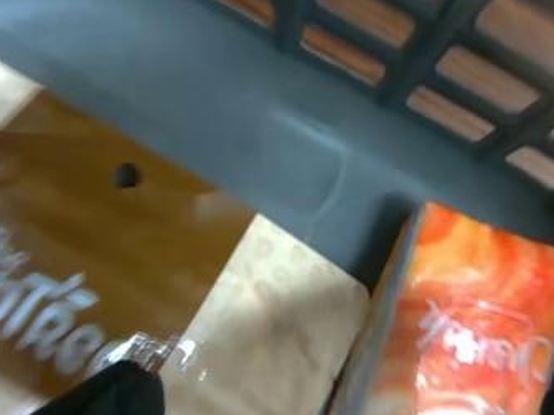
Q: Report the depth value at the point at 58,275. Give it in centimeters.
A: I'd estimate 14.0 cm.
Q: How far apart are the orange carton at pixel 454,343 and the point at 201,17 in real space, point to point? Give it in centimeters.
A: Estimated: 12.4 cm.
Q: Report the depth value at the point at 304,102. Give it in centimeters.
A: Somewhere near 17.1 cm.
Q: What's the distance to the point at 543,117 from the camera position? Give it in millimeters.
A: Close to 132 mm.
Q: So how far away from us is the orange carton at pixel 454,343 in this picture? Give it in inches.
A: I'd say 5.5 in.
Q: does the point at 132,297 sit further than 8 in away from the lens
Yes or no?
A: No
